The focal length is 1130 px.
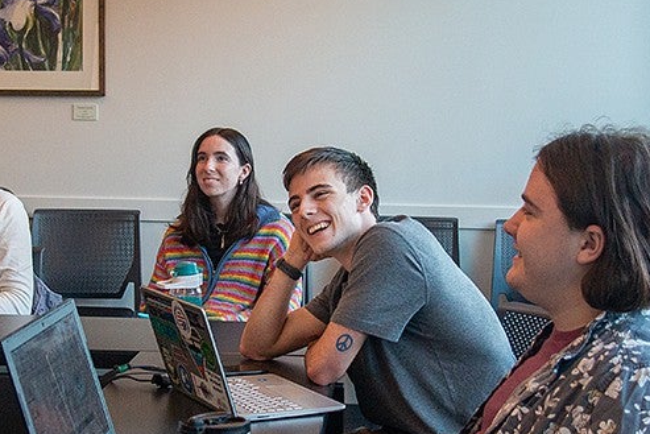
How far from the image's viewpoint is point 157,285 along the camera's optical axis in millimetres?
3488

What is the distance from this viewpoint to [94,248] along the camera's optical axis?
490 cm

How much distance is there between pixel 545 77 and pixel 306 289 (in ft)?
4.61

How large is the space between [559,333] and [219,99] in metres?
3.66

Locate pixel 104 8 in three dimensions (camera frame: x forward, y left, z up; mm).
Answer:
(5113, 993, 939)

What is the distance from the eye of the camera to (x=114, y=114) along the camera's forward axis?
203 inches

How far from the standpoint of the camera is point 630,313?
4.83ft

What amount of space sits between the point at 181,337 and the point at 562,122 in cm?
317

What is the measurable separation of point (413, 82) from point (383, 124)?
0.75 feet

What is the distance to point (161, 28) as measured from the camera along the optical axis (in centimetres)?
511

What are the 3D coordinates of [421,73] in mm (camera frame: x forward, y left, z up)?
(5055, -427, 637)

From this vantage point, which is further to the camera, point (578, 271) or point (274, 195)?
point (274, 195)

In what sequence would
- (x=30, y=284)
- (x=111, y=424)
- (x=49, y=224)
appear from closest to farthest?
1. (x=111, y=424)
2. (x=30, y=284)
3. (x=49, y=224)

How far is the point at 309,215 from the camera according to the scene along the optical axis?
2565 mm

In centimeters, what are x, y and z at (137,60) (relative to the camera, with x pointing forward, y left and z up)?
(513, 85, 71)

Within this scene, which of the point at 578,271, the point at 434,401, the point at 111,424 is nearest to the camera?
the point at 578,271

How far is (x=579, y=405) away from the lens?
1369 millimetres

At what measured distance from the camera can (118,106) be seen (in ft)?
16.9

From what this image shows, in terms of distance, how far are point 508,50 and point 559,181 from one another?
359cm

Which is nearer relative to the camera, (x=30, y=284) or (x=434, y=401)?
(x=434, y=401)

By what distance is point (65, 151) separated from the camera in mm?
5212

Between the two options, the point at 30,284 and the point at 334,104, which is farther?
the point at 334,104

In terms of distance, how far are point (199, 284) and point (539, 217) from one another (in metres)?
2.07
